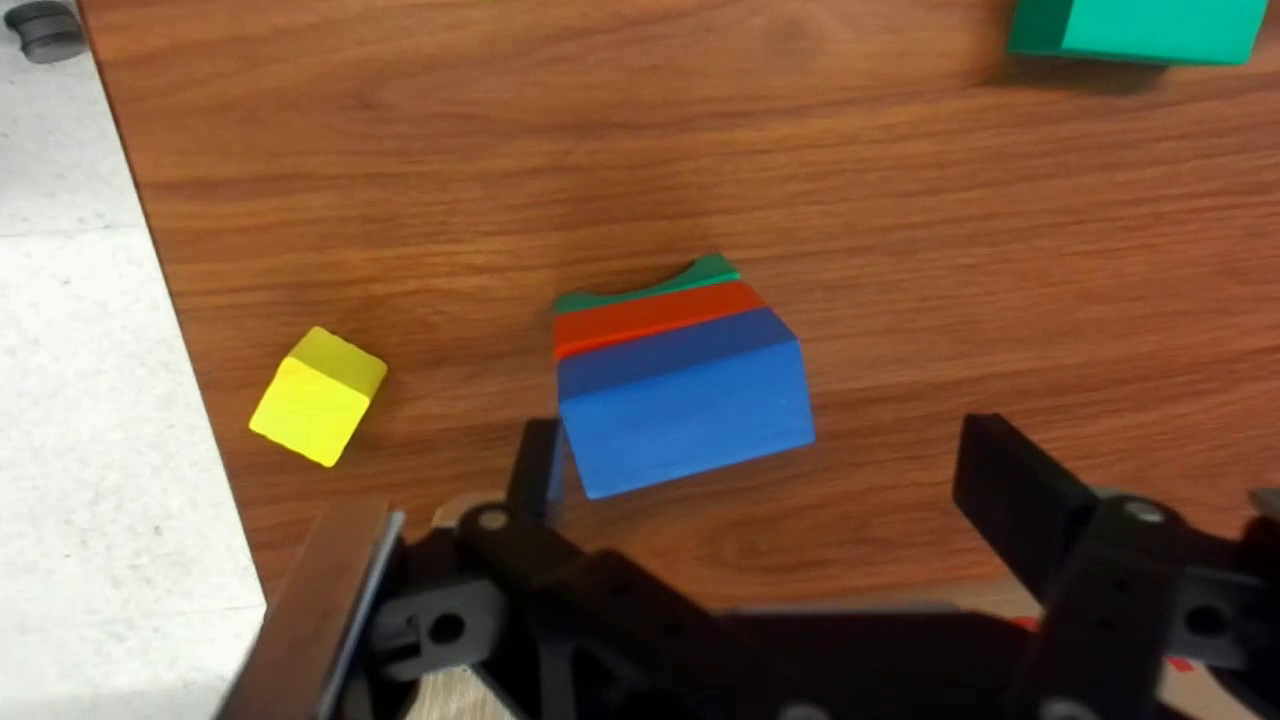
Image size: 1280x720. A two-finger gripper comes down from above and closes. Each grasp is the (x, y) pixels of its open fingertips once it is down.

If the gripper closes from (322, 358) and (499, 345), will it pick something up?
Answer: No

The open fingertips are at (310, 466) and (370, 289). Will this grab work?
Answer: Yes

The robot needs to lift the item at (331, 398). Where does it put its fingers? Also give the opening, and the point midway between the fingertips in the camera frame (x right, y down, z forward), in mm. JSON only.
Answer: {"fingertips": [[263, 346], [403, 413]], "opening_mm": 52, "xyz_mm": [-108, 6, 260]}

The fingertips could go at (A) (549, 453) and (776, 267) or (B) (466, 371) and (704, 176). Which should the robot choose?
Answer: A

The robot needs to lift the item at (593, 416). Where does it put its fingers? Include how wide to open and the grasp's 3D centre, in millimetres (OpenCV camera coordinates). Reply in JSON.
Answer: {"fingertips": [[521, 395], [817, 344]], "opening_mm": 90, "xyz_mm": [9, 2, 219]}

